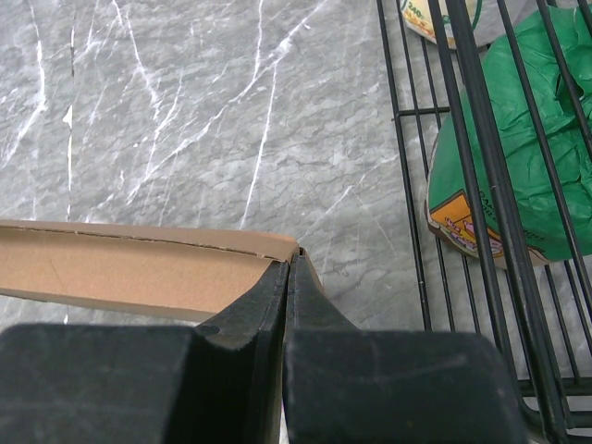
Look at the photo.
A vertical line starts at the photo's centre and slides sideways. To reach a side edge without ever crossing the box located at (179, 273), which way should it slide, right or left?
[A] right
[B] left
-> [A]
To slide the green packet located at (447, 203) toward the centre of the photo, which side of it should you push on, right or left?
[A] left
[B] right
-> [B]
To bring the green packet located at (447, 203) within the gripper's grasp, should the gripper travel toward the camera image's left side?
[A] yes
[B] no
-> [B]
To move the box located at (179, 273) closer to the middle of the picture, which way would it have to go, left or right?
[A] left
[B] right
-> [B]
